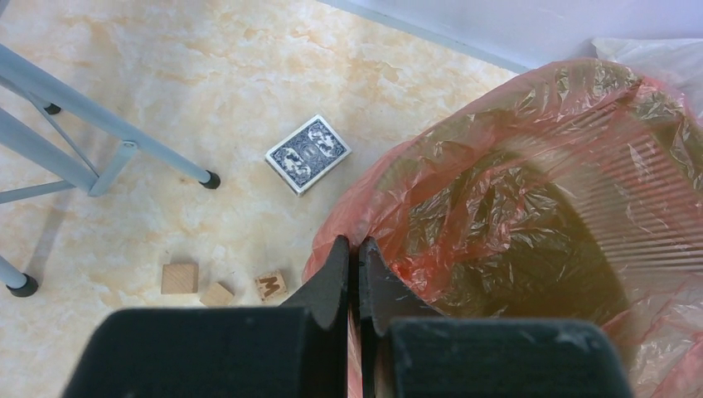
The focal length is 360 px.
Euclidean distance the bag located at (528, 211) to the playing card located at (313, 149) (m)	0.262
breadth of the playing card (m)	0.063
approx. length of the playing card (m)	0.089
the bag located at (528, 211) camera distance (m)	0.281
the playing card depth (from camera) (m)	0.447
